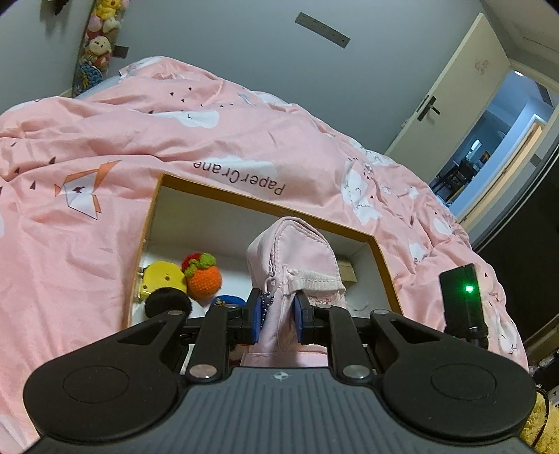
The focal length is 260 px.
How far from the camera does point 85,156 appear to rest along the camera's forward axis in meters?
0.299

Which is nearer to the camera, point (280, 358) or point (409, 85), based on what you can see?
point (280, 358)

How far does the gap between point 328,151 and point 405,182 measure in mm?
645

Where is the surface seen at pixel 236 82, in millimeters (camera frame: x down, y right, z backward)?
(-1108, -325, -1667)

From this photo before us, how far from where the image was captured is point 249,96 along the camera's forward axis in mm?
823

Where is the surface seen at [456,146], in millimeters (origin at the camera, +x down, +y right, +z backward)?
(-840, 1714, -2013)

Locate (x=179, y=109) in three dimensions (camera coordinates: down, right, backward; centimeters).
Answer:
(-29.8, -24.4, -54.5)

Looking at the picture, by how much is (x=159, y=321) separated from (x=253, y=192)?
1.326 ft

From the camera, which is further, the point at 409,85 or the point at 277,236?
the point at 409,85

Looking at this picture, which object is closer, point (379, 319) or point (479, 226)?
point (379, 319)

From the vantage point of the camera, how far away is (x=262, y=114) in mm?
580

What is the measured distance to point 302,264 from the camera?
0.520 ft

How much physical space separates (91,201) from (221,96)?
590 mm

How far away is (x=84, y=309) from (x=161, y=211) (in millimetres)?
140

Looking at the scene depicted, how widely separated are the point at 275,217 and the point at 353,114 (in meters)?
1.961

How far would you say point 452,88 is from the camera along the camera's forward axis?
1.567m

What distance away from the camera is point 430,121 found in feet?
5.931

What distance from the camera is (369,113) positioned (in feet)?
6.248

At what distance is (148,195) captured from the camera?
33.7 cm

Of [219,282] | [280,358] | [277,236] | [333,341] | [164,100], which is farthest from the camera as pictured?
[164,100]

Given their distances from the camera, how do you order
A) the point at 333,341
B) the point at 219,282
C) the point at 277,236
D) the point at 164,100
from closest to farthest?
the point at 333,341 → the point at 277,236 → the point at 219,282 → the point at 164,100

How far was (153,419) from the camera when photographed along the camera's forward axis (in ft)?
0.129

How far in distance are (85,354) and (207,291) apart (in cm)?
22.9
